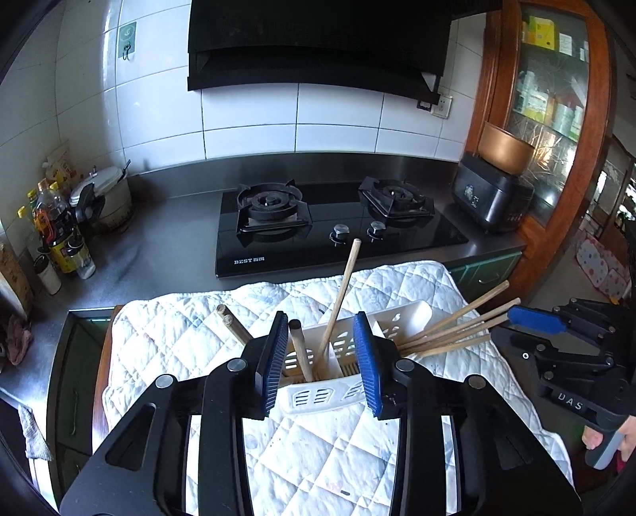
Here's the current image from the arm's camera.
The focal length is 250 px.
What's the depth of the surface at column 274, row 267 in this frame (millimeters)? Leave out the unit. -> 542
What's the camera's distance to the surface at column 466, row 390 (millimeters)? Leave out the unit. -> 65
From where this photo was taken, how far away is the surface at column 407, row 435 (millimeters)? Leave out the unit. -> 53
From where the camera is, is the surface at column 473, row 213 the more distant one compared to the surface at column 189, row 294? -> yes
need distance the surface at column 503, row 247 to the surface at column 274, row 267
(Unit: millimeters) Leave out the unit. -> 779
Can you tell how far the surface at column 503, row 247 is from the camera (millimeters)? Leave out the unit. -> 704
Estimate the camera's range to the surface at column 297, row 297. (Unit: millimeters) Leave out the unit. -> 452
